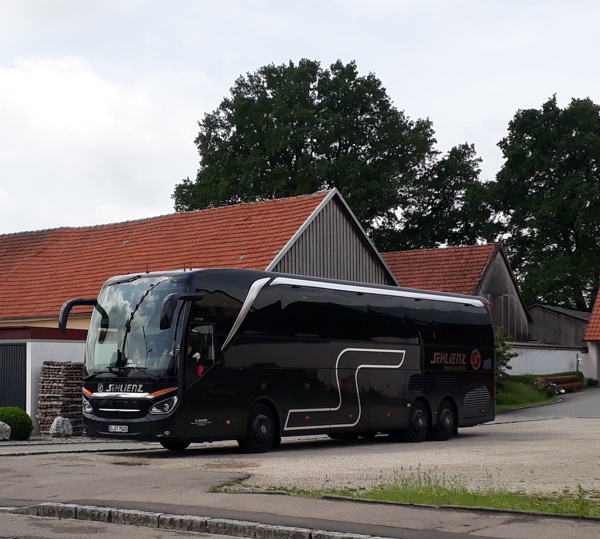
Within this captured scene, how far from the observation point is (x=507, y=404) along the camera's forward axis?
38531mm

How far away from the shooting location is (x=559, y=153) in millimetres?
63906

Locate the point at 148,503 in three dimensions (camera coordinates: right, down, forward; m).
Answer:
(-1.67, 2.58, 10.93)

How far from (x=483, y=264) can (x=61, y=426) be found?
93.6ft

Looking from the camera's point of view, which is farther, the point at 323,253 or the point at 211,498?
the point at 323,253

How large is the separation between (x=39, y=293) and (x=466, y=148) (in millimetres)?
35688

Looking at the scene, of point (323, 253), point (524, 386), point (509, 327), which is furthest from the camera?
point (509, 327)

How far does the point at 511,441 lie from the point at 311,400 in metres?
5.13

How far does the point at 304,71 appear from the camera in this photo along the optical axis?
59188 mm

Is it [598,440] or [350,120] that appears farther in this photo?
[350,120]

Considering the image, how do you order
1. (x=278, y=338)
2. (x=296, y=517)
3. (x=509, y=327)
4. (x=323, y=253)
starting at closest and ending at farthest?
1. (x=296, y=517)
2. (x=278, y=338)
3. (x=323, y=253)
4. (x=509, y=327)

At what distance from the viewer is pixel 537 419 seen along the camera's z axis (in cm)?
3275

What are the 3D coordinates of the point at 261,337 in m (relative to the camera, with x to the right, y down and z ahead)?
(-0.76, 1.35, 19.77)

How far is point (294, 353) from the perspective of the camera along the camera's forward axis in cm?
2055

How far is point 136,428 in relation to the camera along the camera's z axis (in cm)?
1800

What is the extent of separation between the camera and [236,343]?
62.7ft

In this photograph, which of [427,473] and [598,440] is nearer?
[427,473]

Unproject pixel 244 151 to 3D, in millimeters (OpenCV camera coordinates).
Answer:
(-3329, -7125, 59812)

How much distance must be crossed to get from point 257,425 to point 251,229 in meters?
15.0

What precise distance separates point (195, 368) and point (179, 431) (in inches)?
46.9

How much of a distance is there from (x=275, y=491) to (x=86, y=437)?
10.0 m

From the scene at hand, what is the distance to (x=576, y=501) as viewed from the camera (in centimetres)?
1083

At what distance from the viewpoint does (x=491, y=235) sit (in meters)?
64.5
